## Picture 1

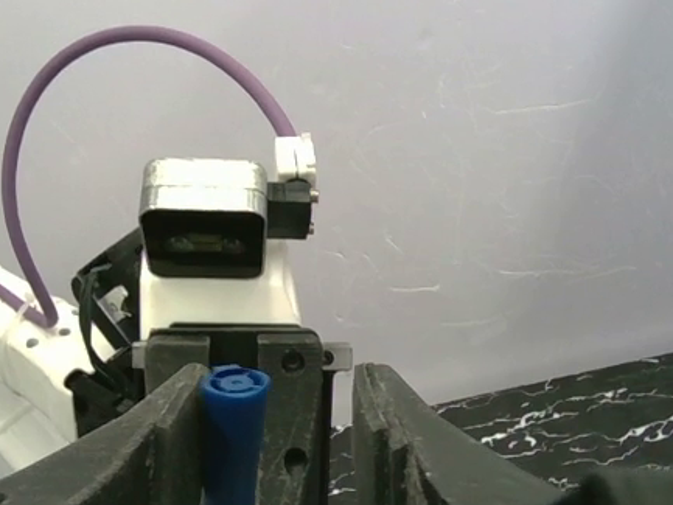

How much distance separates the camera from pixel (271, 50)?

67.2 cm

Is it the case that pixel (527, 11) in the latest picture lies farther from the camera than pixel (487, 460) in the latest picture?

yes

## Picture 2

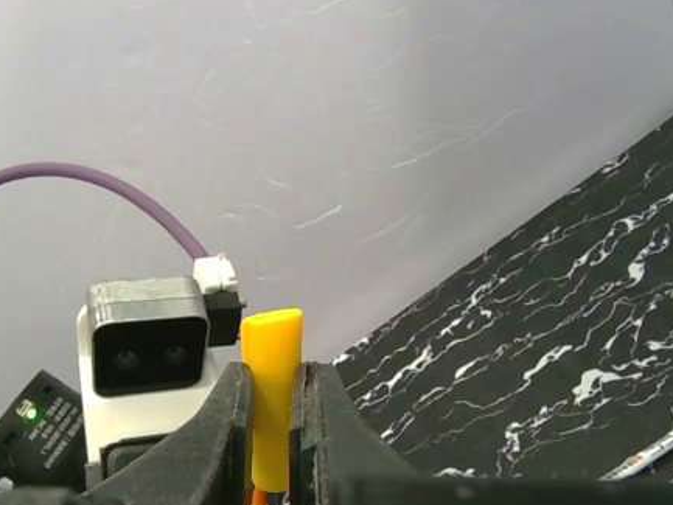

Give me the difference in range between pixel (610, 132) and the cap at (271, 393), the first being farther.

68.6 cm

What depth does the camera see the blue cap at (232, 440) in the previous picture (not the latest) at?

13.0 cm

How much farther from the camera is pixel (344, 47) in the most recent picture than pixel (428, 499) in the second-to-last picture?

63.9 cm

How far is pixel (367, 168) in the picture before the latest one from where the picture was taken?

72.8 cm

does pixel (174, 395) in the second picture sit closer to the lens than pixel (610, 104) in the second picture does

yes

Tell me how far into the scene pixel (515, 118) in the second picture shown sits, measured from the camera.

79.2 cm

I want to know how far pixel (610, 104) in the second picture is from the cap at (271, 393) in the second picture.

78.7 cm

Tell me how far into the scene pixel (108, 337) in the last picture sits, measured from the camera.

23.7 cm

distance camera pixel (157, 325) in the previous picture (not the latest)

24.0 cm

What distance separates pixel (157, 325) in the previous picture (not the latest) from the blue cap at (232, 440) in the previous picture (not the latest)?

11.9 cm

